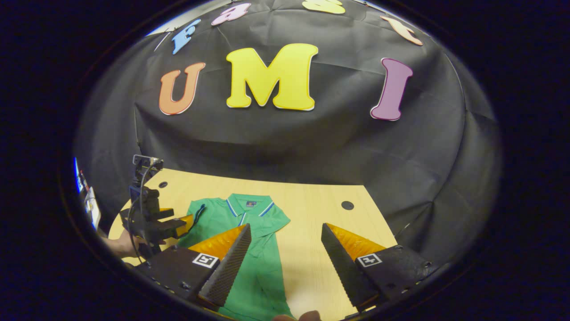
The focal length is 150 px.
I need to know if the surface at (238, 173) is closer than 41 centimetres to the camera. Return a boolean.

false

